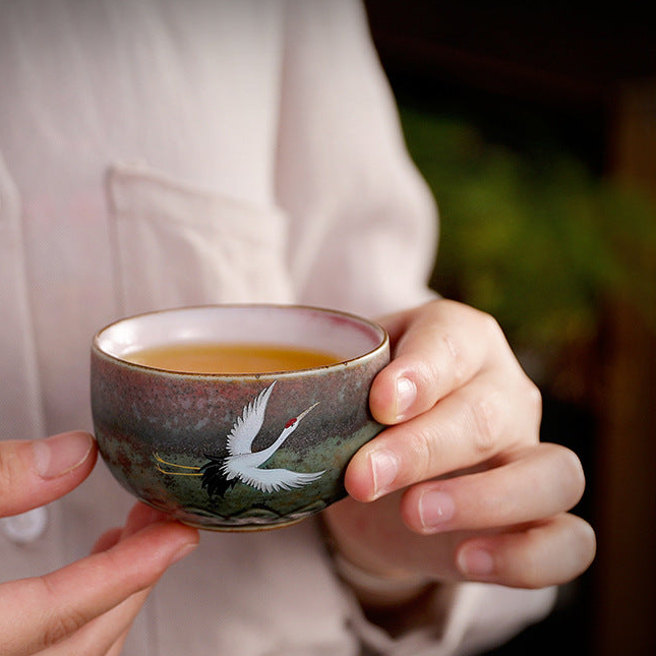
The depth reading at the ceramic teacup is 257 mm.
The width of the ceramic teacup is 68 mm.
